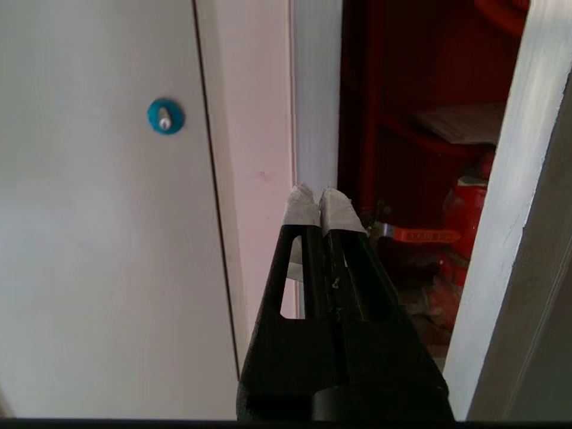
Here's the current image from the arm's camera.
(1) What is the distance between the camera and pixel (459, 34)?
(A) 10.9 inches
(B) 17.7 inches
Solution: B
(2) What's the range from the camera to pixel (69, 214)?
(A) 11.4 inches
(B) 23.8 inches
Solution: B
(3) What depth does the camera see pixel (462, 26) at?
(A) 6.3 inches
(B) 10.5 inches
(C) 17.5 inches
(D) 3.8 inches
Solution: C
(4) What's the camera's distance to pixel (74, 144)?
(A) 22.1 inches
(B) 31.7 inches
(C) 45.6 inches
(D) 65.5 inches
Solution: A
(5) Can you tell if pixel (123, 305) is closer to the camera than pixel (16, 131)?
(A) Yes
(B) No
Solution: B
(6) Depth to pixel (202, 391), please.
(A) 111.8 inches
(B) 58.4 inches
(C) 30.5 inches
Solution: C
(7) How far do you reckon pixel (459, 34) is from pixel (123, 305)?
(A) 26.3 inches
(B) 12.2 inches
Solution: A
